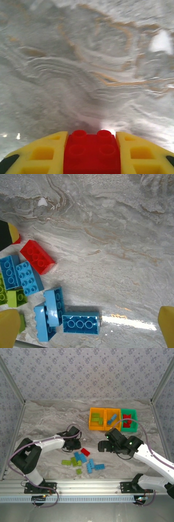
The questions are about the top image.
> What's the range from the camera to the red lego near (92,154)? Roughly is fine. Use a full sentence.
Seen from the camera, the red lego near (92,154) lies at a depth of 3 inches.
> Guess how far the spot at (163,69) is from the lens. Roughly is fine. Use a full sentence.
The range from the camera to the spot at (163,69) is 4 inches.
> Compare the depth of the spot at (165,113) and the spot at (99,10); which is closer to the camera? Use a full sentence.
Of the spot at (99,10) and the spot at (165,113), the one nearer the lens is the spot at (99,10).
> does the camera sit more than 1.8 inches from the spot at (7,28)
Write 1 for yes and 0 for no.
1
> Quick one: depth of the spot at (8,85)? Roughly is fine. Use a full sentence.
The range from the camera to the spot at (8,85) is 3 inches.
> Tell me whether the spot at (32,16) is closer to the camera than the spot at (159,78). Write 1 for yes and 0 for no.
1
